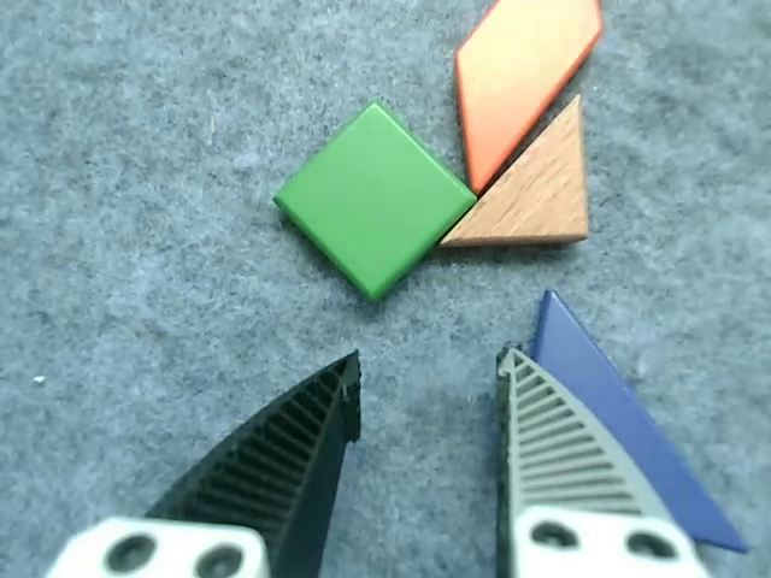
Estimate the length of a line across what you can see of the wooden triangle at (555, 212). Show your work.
Physical span ≈ 2.4 cm
Edge pixels: (508, 169), (583, 237)
Span in pixels = √((583 − 508)² + (237 − 169)²) = 101 px
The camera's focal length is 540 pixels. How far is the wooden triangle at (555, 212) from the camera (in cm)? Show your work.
Distance = focal length × physical span ÷ span in pixels = 540 × 2.4 ÷ 101 = 12.8 cm
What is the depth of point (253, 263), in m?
0.137
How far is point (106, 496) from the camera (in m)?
0.133
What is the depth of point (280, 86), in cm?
14.1
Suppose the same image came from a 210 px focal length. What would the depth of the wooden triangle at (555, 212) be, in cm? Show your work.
Distance = focal length × physical span ÷ span in pixels = 210 × 2.4 ÷ 101 = 5.0 cm
